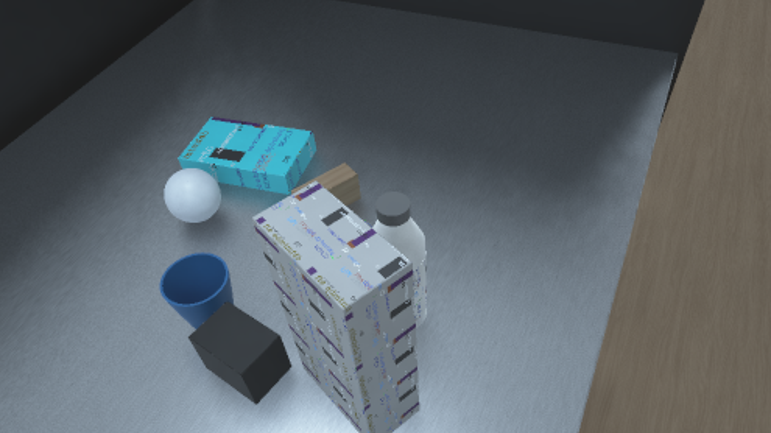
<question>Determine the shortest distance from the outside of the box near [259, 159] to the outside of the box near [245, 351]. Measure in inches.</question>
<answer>8 in.</answer>
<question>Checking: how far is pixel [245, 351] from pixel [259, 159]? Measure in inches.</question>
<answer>12 in.</answer>
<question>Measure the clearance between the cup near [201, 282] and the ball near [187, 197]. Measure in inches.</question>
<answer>4 in.</answer>
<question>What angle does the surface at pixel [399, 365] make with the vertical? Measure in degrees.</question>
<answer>0 degrees.</answer>
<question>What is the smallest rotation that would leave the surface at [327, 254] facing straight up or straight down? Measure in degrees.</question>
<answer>0 degrees.</answer>
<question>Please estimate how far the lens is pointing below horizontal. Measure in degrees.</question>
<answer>45 degrees.</answer>
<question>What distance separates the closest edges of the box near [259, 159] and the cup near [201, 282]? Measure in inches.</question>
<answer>7 in.</answer>
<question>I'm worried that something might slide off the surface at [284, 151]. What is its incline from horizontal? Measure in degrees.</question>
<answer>0 degrees.</answer>
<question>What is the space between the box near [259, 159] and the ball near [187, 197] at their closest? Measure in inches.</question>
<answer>1 in.</answer>
